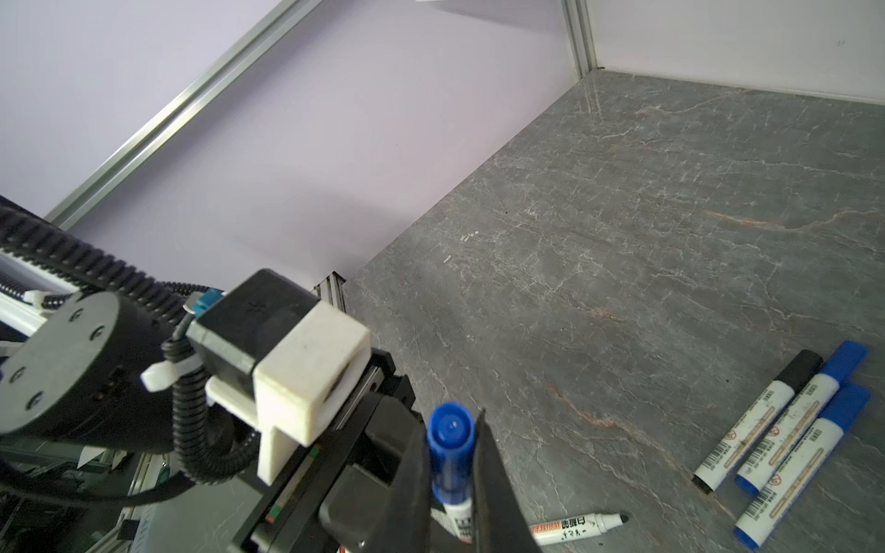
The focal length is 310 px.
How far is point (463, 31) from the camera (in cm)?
57.6
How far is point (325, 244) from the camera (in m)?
0.691
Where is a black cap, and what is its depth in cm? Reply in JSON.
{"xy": [803, 367], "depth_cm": 24.7}
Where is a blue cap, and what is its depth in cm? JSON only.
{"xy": [450, 427], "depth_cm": 8.1}
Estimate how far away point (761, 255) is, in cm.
31.2
